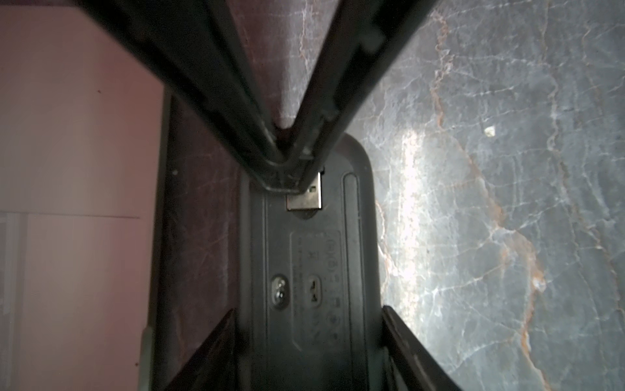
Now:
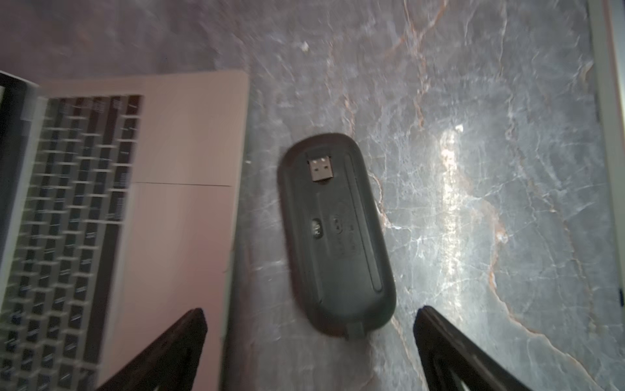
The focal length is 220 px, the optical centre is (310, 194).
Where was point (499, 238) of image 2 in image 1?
[535, 286]
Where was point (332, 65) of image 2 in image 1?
[310, 20]
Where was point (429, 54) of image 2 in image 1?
[451, 16]
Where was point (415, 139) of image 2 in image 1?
[432, 145]
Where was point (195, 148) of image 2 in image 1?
[71, 150]
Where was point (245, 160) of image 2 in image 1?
[169, 172]
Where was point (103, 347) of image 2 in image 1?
out of view
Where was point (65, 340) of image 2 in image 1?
out of view
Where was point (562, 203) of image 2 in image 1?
[609, 238]
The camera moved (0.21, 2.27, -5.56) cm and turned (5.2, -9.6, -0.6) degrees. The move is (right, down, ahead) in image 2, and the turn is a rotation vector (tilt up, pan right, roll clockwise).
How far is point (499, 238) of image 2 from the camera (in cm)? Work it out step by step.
Match in image 1: (535, 286)
Lens distortion: small
With the camera's turn undone = (535, 286) rotated by (-5.2, 9.6, 0.6) degrees = (642, 339)
Shift in x = 642 − 499 = 143 px
Pixels from centre = 642 − 310 = 332 px
Depth = (focal length × move right − pixels from centre × move ahead) ÷ shift = (220 × 0.21 − 332 × (-5.56)) ÷ 143 = (46.2 − (-1845.92)) ÷ 143 = 1892.12 ÷ 143 = 13.2 cm
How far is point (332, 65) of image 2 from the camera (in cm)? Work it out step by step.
Match in image 1: (310, 20)
Lens distortion: small, but non-square pixels can throw off triangulation
Depth ≈ 16.6 cm
